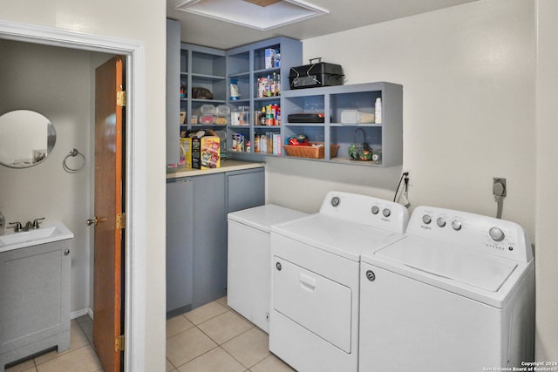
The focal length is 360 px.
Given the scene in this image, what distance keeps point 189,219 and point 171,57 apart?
1268mm

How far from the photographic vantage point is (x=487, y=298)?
1.46 meters

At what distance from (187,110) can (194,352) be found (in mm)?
2149

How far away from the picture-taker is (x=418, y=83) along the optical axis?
96.4 inches

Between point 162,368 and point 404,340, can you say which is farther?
point 162,368

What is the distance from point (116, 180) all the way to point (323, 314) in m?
1.43

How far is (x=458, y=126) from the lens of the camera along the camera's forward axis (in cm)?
229

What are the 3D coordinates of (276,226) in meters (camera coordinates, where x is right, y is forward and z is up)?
(-0.01, 2.41, -0.28)

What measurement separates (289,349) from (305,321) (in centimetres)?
28

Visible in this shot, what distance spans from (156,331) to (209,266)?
110 cm

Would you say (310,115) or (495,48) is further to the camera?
(310,115)

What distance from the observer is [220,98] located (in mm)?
3822

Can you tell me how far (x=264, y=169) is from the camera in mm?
3578

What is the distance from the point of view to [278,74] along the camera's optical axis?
10.5 feet

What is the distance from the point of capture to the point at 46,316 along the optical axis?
2479mm

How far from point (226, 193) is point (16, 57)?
183 centimetres

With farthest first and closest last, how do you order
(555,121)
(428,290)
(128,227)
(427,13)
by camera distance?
(427,13) → (128,227) → (428,290) → (555,121)

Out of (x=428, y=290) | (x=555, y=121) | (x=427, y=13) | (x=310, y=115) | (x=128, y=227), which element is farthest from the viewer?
(x=310, y=115)

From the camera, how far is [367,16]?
2480 millimetres

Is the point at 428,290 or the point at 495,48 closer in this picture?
the point at 428,290

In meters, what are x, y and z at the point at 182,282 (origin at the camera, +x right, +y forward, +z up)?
(-0.80, 2.98, -0.81)

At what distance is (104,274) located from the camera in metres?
2.34

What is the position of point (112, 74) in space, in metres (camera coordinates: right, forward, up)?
(-0.96, 2.06, 0.65)
